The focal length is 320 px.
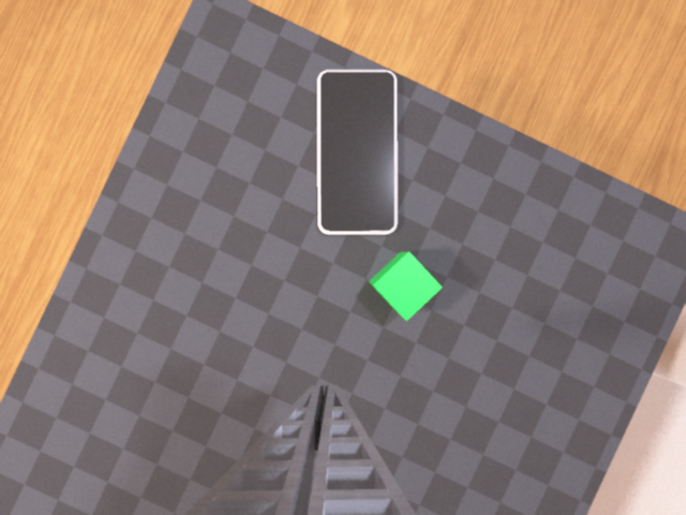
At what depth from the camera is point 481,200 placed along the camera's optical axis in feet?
0.955

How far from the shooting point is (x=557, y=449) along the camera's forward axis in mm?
292

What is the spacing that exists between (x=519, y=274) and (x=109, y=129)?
1.193 m

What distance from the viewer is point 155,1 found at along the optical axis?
979 millimetres

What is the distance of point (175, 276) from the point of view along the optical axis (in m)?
0.288

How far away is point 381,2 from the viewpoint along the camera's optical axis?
3.238 ft

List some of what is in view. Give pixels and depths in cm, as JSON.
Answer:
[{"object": "phone", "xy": [357, 151], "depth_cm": 28.2}, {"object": "block", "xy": [405, 284], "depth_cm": 25.1}]

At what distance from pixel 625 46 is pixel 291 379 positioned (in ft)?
4.625

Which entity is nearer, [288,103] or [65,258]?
[288,103]

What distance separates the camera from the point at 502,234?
0.291m

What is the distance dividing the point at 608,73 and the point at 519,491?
1259mm

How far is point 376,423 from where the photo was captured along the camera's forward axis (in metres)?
0.290

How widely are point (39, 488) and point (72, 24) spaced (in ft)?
4.225

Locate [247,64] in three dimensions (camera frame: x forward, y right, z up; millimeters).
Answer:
(289, -88, 176)

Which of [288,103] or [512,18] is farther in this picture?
[512,18]

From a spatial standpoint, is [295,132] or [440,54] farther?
[440,54]

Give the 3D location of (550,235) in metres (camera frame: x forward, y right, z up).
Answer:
(0.292, 0.192, 0.020)

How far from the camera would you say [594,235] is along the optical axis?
11.51 inches
